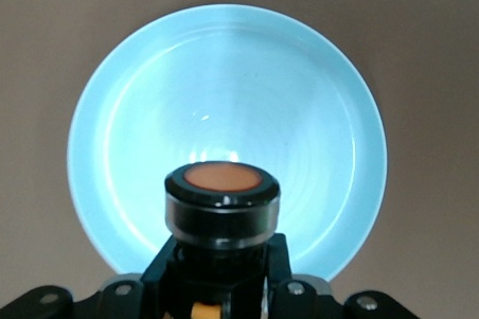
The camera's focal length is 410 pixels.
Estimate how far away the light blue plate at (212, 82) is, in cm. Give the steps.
Physical size: about 18.5 cm
Edge pixels: (70, 134), (385, 145)
Size in pixels = sqrt((385 - 70)^2 + (145 - 134)^2) = 315 px
Distance from the camera = focal length * physical size / size in pixels = 410 * 18.5 / 315 = 24.1 cm
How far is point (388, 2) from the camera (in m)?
0.248
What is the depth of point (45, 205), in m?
0.263
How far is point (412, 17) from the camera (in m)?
0.249
